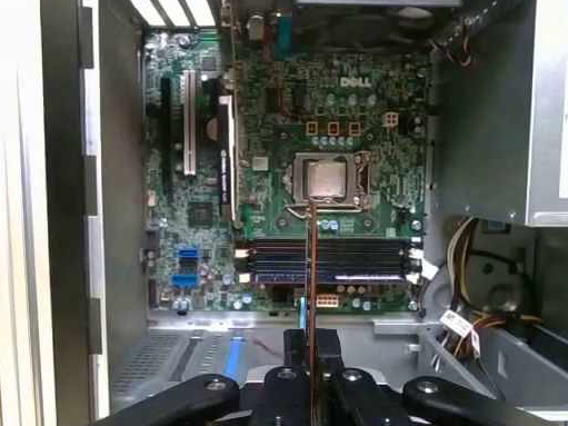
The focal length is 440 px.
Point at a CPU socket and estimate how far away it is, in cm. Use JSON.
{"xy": [332, 179], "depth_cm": 38.0}
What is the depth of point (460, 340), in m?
0.38
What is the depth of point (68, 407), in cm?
23.9
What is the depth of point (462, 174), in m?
0.33
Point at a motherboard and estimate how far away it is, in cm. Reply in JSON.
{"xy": [260, 131], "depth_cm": 38.2}
